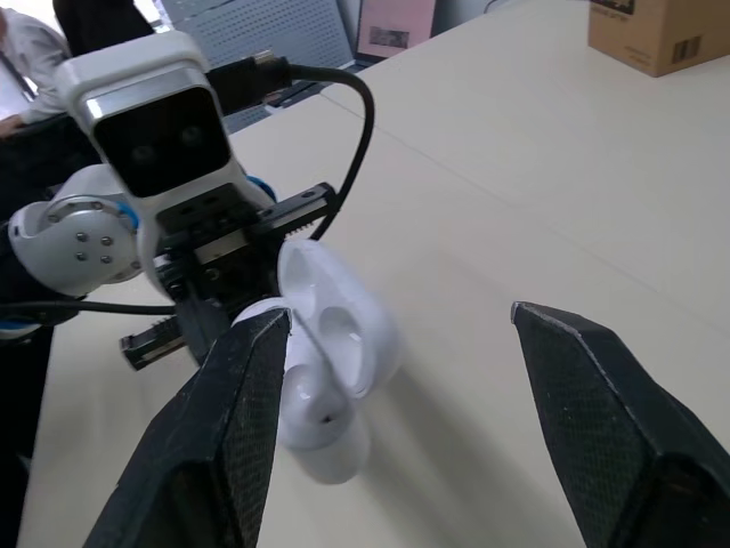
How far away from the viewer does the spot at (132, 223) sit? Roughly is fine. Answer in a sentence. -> The camera is separated from the spot at (132, 223) by 224 millimeters.
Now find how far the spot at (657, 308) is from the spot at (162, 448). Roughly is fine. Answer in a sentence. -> The spot at (162, 448) and the spot at (657, 308) are 283 millimeters apart.
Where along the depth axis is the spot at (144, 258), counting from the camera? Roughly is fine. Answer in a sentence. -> In camera coordinates, the spot at (144, 258) has a depth of 172 millimeters.
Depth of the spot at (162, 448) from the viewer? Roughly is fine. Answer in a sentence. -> From the lens, the spot at (162, 448) is about 59 millimeters away.
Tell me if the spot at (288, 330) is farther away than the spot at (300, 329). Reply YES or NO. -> NO
